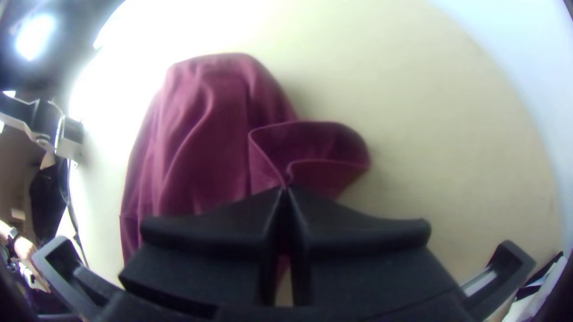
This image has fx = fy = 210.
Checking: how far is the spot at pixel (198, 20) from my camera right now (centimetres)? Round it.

The distance from the camera to the spot at pixel (198, 20) is 27 centimetres.

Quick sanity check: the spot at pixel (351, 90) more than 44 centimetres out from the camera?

no

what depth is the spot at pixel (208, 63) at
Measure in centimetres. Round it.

The spot at pixel (208, 63) is at a depth of 17 centimetres.

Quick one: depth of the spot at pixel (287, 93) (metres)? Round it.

The spot at pixel (287, 93) sits 0.20 metres from the camera.

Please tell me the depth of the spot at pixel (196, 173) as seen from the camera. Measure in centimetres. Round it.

The camera sees the spot at pixel (196, 173) at a depth of 14 centimetres.

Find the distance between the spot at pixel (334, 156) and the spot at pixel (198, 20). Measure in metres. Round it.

A string stretched from the spot at pixel (334, 156) to the spot at pixel (198, 20) would measure 0.30 metres.

